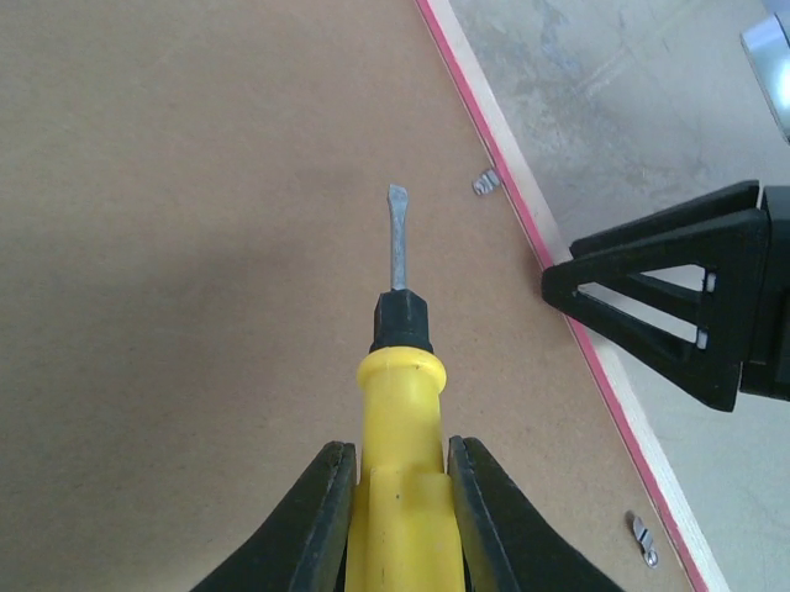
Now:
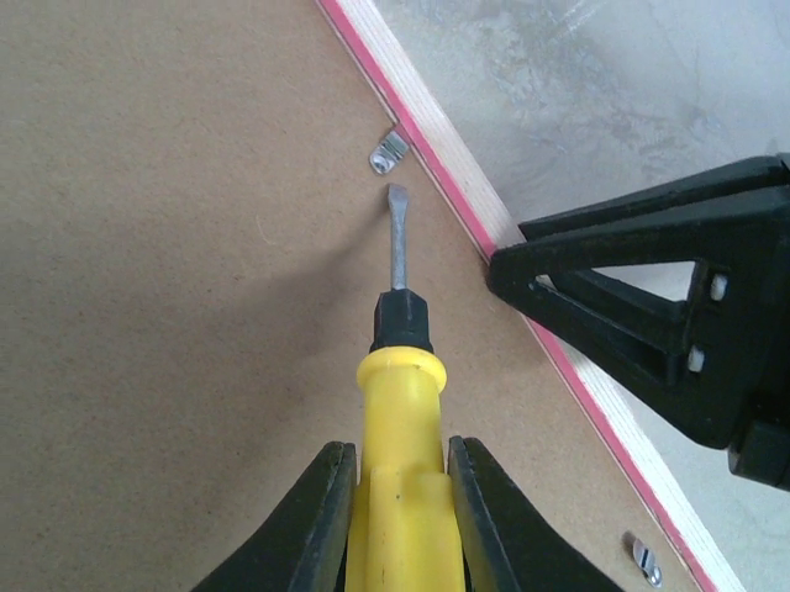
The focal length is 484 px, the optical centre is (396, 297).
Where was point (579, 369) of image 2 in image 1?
[603, 362]
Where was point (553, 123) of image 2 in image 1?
[577, 172]
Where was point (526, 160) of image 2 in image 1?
[556, 200]
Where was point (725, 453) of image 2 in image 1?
[735, 447]
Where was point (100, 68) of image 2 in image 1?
[277, 134]
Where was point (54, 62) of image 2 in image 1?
[252, 131]
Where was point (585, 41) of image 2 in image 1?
[602, 109]
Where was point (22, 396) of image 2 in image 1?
[238, 336]
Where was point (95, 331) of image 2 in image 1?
[277, 299]
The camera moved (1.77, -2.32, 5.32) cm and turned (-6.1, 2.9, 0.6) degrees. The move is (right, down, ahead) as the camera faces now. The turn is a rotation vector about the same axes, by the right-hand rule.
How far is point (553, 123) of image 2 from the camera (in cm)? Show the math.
Match in image 1: (577, 172)
Lens distortion: small
With the camera's turn undone = (577, 172) rotated by (6.1, -2.9, -0.6) degrees = (554, 116)
Shift in y = 116 - 123 = -7 px, too small to triangulate
Depth: about 21.9 cm
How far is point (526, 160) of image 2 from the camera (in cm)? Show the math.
Match in image 1: (556, 200)
Lens distortion: small
With the camera's turn undone = (556, 200) rotated by (6.1, -2.9, -0.6) degrees = (532, 145)
Shift in y = 145 - 160 = -15 px
Pixels from centre = 145 - 297 = -152 px
Depth = (focal length * move down - pixels from centre * move ahead) / shift = (484 * (-2.32) - (-152) * 5.32) / (-15) = (-1122.88 - (-808.64)) / (-15) = -314.24 / (-15) = 20.9 cm
